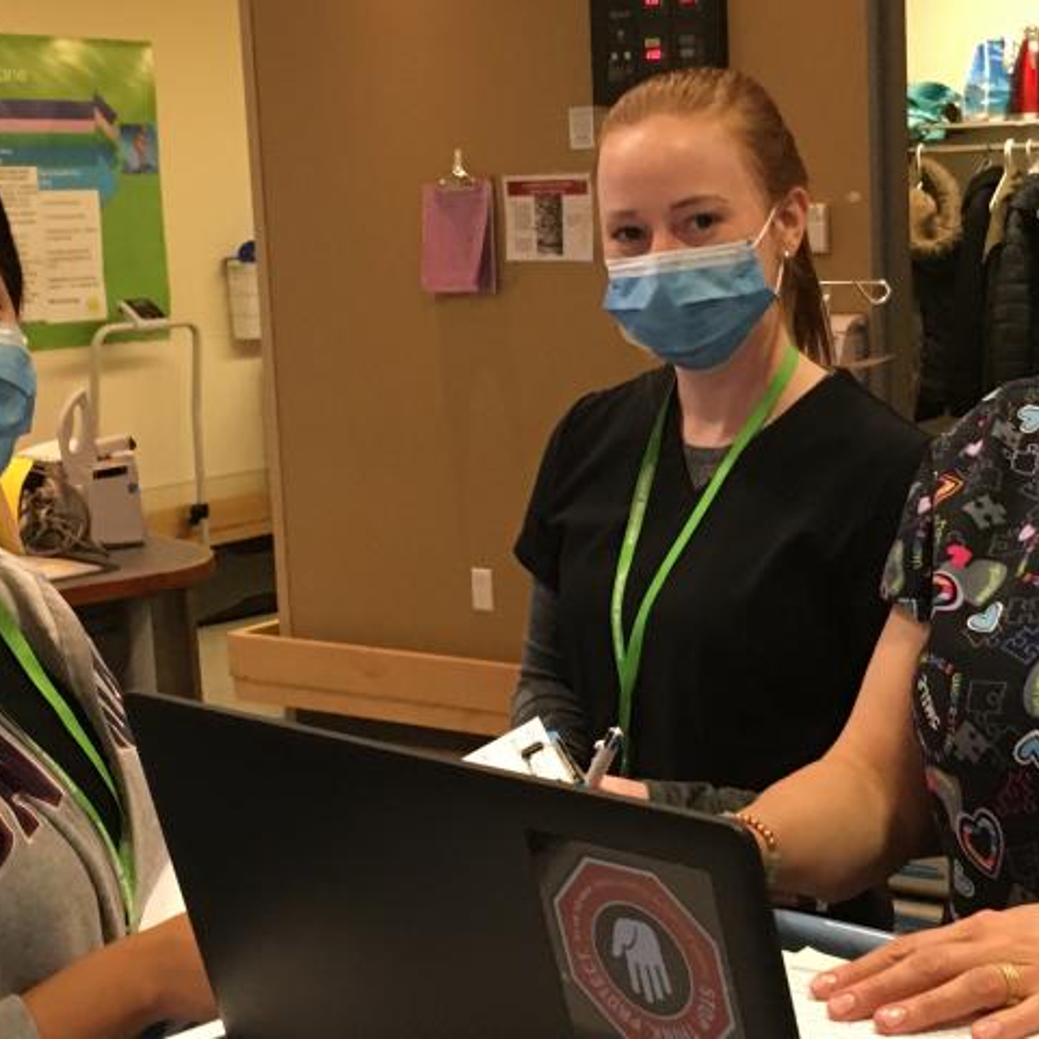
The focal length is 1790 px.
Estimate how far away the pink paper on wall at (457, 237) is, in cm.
430.5
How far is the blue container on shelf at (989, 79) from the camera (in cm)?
505.9
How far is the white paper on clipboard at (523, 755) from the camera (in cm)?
144.3
